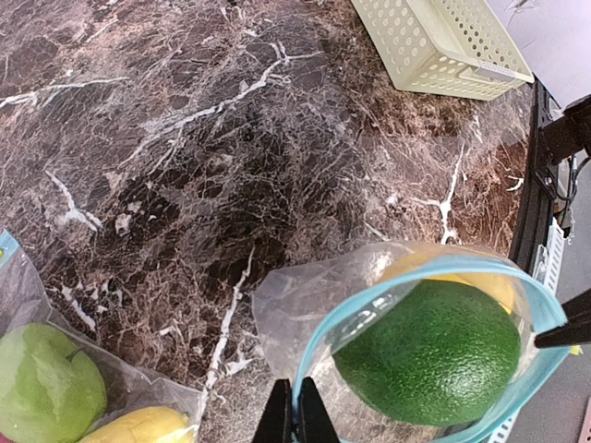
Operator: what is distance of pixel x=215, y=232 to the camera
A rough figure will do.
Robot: about 23 centimeters
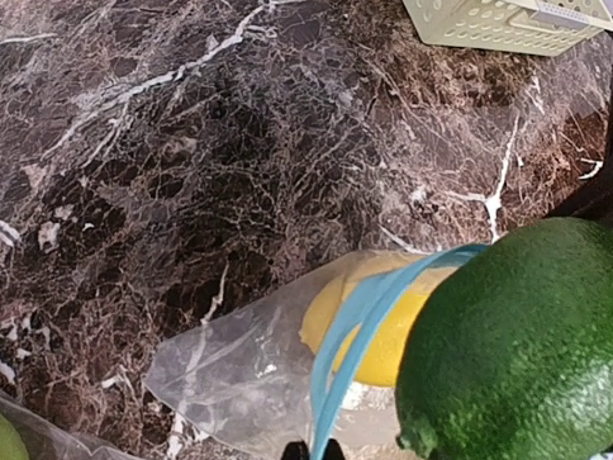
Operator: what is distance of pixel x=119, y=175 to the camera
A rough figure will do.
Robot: about 22 centimeters
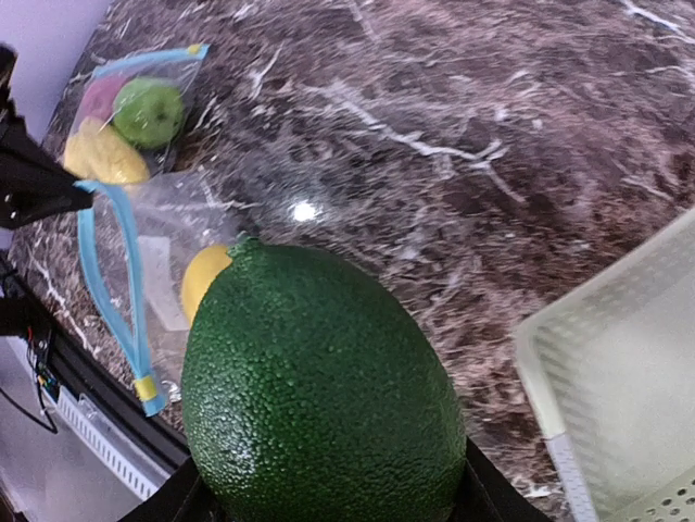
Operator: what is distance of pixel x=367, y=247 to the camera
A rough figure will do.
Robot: about 29 centimeters
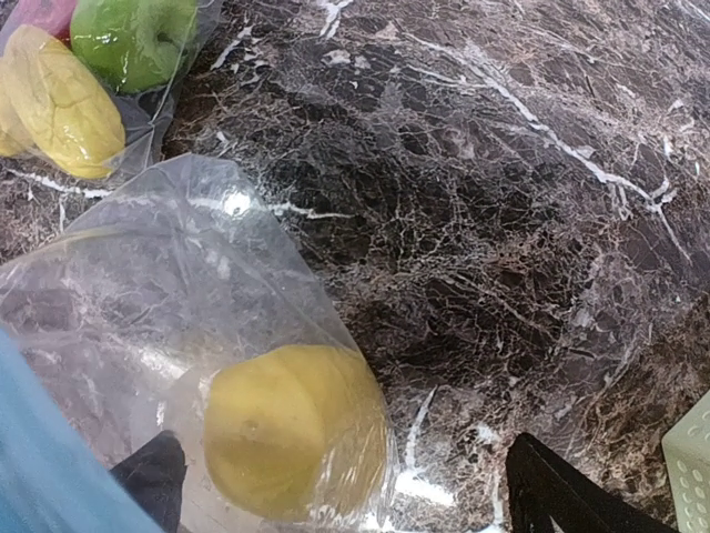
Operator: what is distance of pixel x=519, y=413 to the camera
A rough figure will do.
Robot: about 17 centimeters
